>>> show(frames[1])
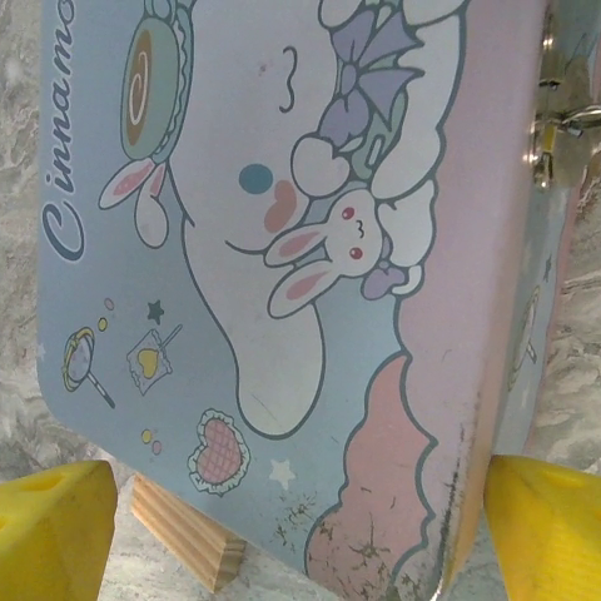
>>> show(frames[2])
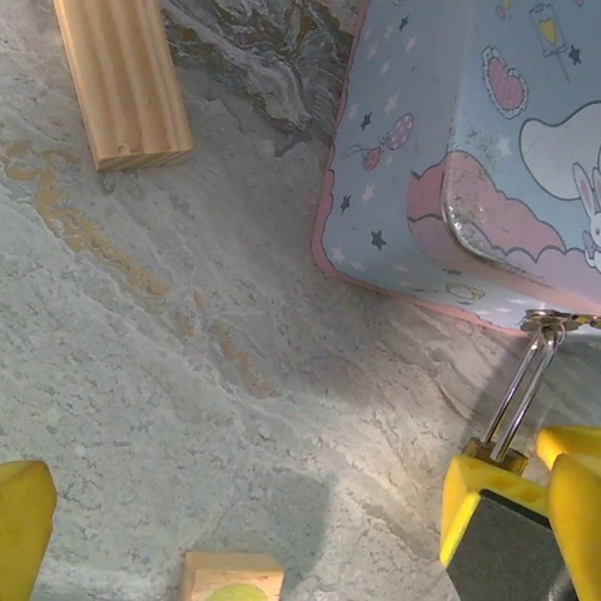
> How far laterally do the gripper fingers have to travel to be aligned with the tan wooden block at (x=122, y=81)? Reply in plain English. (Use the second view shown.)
The left/right gap between the gripper fingers and the tan wooden block at (x=122, y=81) measures 53 mm to the left.
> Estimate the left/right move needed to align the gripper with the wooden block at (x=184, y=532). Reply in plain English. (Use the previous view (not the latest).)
The off-center distance of the wooden block at (x=184, y=532) from the gripper centerline is 47 mm to the left.
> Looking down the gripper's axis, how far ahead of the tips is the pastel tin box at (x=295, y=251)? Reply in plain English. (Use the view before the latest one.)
Looking down the gripper's axis, the fingertips are behind the pastel tin box at (x=295, y=251) by 13 mm.
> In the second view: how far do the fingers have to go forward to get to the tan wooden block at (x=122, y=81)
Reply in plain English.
The forward distance from the fingertips along the tool axis to the tan wooden block at (x=122, y=81) is 92 mm.
